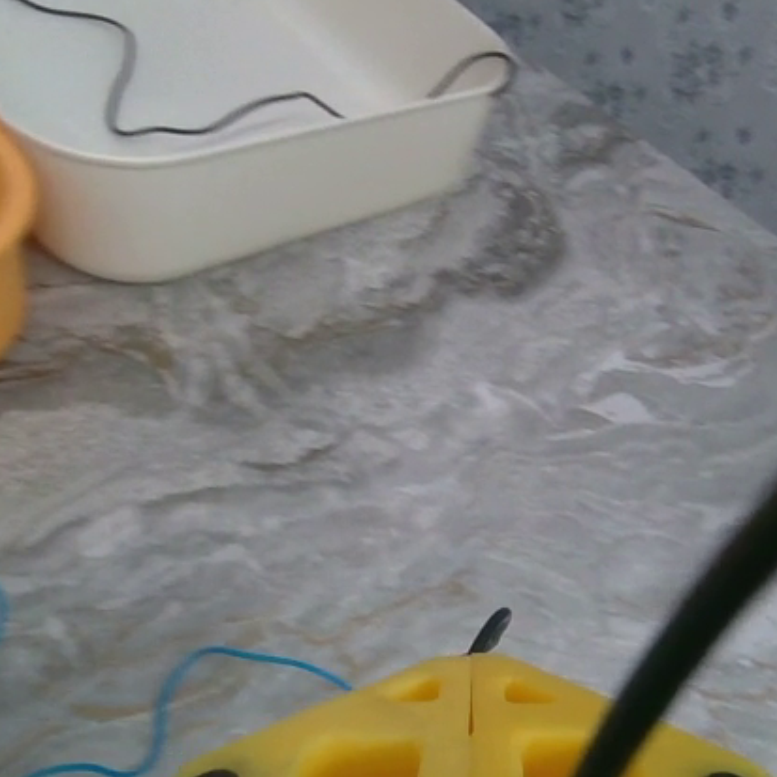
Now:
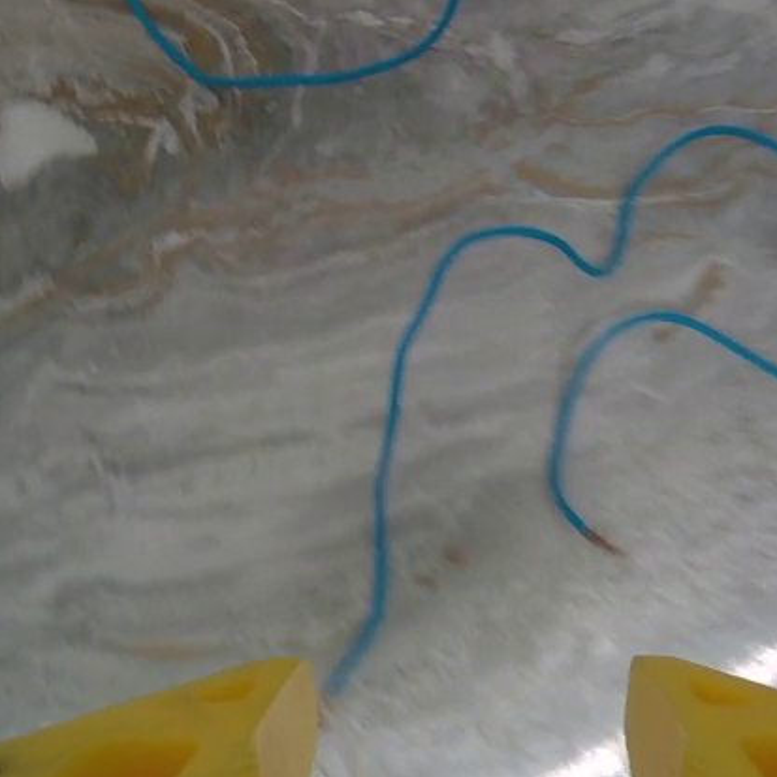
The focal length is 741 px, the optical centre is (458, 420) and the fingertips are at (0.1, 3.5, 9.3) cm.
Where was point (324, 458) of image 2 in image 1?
out of view
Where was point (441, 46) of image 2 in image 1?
[6, 635]
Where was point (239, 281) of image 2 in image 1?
out of view
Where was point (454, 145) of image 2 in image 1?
[21, 706]
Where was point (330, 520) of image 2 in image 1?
out of view
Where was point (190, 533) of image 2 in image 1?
out of view
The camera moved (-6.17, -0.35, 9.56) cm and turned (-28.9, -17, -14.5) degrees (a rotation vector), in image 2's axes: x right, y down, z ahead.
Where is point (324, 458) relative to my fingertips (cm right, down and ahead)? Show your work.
In image 1: out of view, so can't triangulate
Depth ≈ 15.8 cm
Right of the camera = (x − centre x) × depth ÷ focal length = (324 − 458) × 15.8 ÷ 741 = -2.9 cm
Down from the camera = (y − centre y) × depth ÷ focal length = (458 − 420) × 15.8 ÷ 741 = 0.8 cm
From the fingertips = (right, down, depth) − fingertips = (-2.9, 0.8, 15.8) − (0.1, 3.5, 9.3) = (-3.0, -2.7, 6.5) cm
If I closed now, would that point be between the fingertips? no
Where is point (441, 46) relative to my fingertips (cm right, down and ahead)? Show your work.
In image 1: (6, 635)
Lens distortion: small
Without the rotation = (6, 635) rotated by (28.9, 17, 14.5) degrees = (276, 169)
Disparity in x = 276 − 441 = -165 px
Pixels from centre = 276 − 458 = -182 px
Depth = (focal length × move right − pixels from centre × move ahead) ÷ disparity = (741 × (-6.17) − (-182) × 9.56) ÷ (-165) = (-4571.97 − (-1739.92)) ÷ (-165) = -2832.05 ÷ (-165) = 17.2 cm
Right of the camera = (x − centre x) × depth ÷ focal length = (441 − 458) × 17.2 ÷ 741 = -0.4 cm
Down from the camera = (y − centre y) × depth ÷ focal length = (46 − 420) × 17.2 ÷ 741 = -8.7 cm
From the fingertips = (right, down, depth) − fingertips = (-0.4, -8.7, 17.2) − (0.1, 3.5, 9.3) = (-0.5, -12.2, 7.9) cm
If I closed now, would that point be between the fingertips? no
